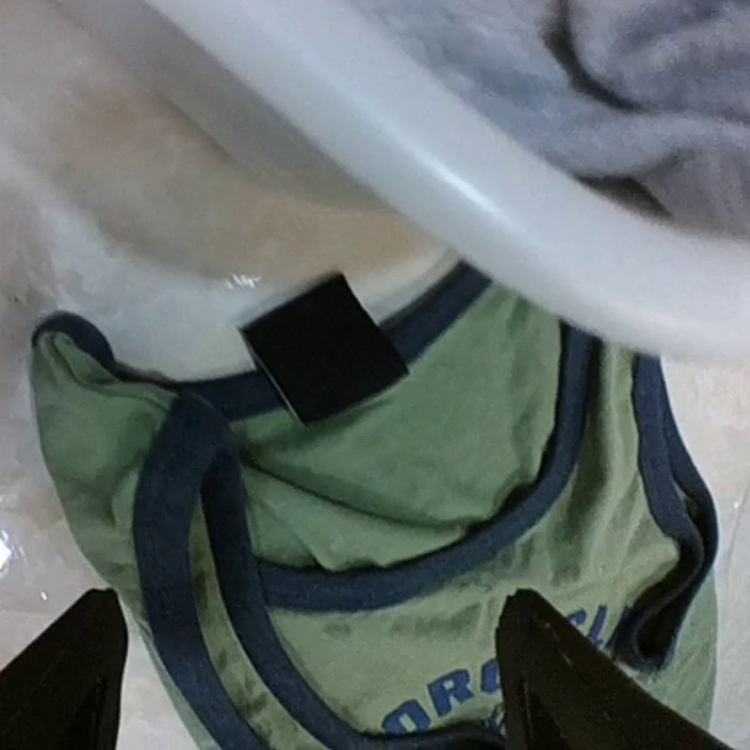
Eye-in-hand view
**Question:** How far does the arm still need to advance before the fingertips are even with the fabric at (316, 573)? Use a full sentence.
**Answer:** The axial distance from the jaws to the fabric at (316, 573) is 8.7 centimeters.

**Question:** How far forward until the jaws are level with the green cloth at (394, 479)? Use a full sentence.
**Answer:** Along the tool axis, the green cloth at (394, 479) sits beyond the tool tip by 11.0 centimeters.

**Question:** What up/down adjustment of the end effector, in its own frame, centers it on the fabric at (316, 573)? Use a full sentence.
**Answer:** The up/down move of the end effector in its own frame that lines it up with the fabric at (316, 573) is 8.7 centimeters down.

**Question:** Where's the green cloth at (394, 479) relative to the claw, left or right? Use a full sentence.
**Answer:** With the gripper as reference, the green cloth at (394, 479) sits to the right.

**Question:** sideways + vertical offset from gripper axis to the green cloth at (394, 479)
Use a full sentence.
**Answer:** The in-plane displacement from the gripper axis to the green cloth at (394, 479) amounts to 3.1 centimeters right and 6.0 centimeters down.

